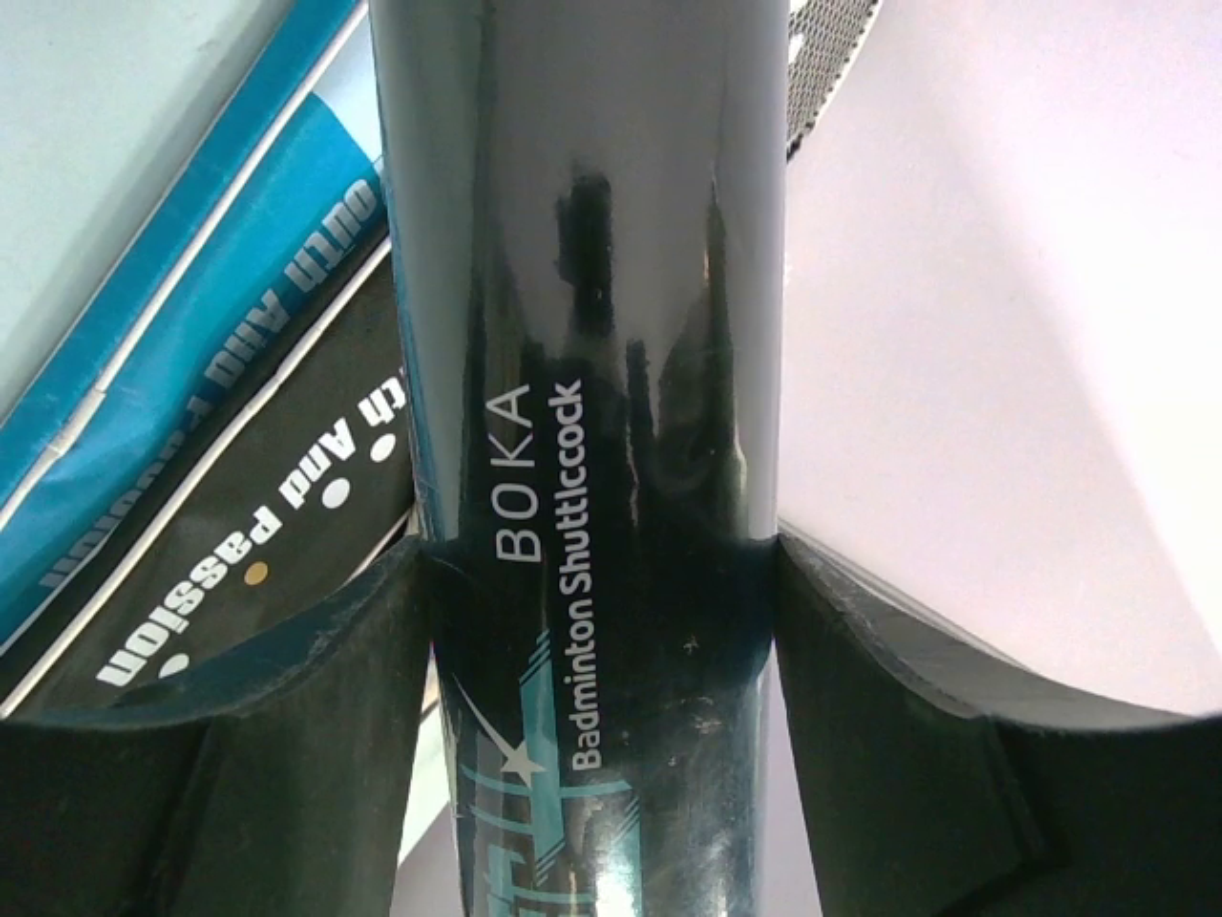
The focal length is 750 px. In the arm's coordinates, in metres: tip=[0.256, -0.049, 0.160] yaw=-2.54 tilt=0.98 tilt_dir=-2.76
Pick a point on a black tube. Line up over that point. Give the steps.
Black tube: at (594, 344)
Where the gripper would land: (155, 263)
Error right in the picture ≈ 0.007 m
Error up in the picture ≈ 0.055 m (as if seen from straight overhead; perspective puts the point's pixel below the landing spot)
Picture right, in the arm's axes = (cos(yaw), sin(yaw)) = (cos(-2.54), sin(-2.54)) = (-0.824, -0.566)
Picture up, in the arm's axes = (-sin(yaw), cos(yaw)) = (0.566, -0.824)
Move = error right × picture right + error up × picture up = 0.007 × (-0.824, -0.566) + 0.055 × (0.566, -0.824) = (0.025, -0.049) m
Target = tip + move = (0.256, -0.049) + (0.025, -0.049) = (0.281, -0.098) m
Length of the move = √(0.025² + (-0.049)²) = 0.055 m
Lined up before the move (within 0.02 m)? 0.055 ≥ 0.02, so no
